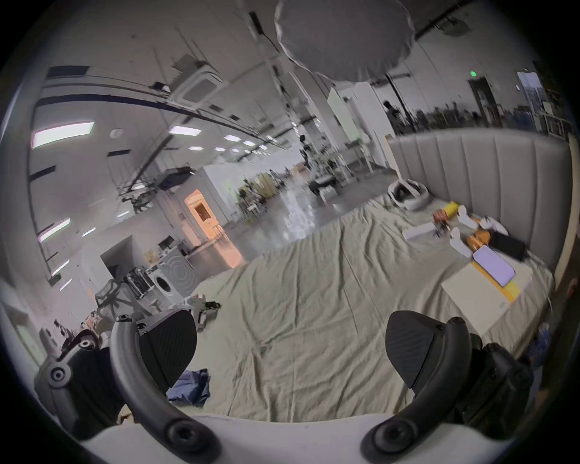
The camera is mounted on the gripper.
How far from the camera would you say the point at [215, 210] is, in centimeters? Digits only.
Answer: 721.0
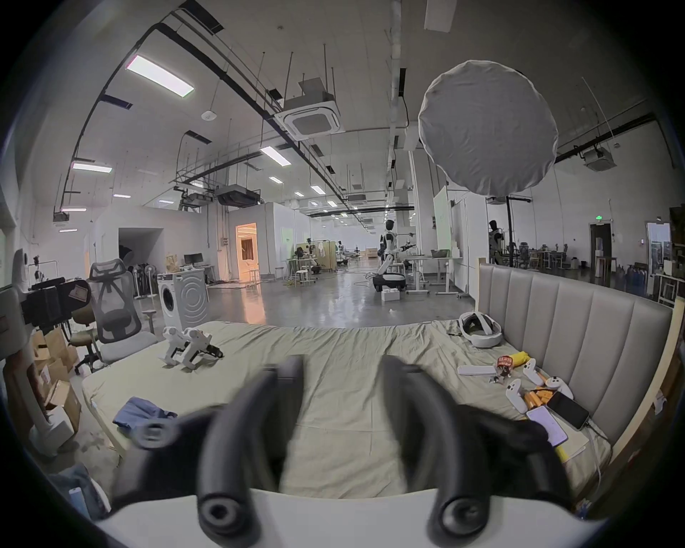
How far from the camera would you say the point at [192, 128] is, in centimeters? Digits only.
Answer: 399.7
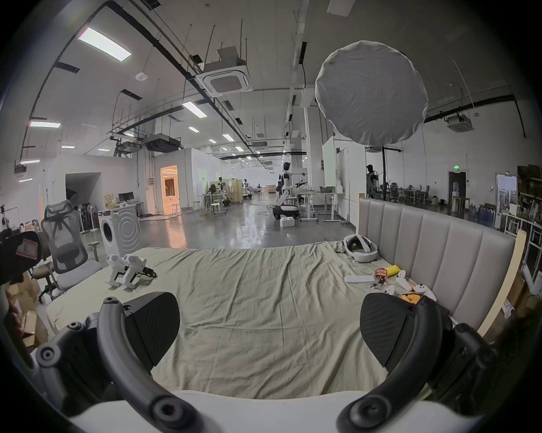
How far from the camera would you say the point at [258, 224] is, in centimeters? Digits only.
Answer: 423.2
